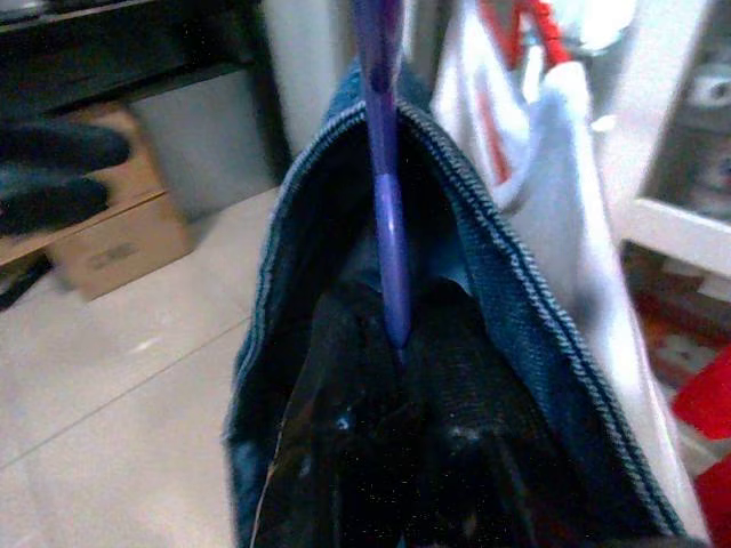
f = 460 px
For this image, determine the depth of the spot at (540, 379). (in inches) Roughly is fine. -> 3 inches
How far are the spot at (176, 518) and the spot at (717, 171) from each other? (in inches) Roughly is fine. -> 38 inches
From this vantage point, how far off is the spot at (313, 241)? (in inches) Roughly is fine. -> 4 inches
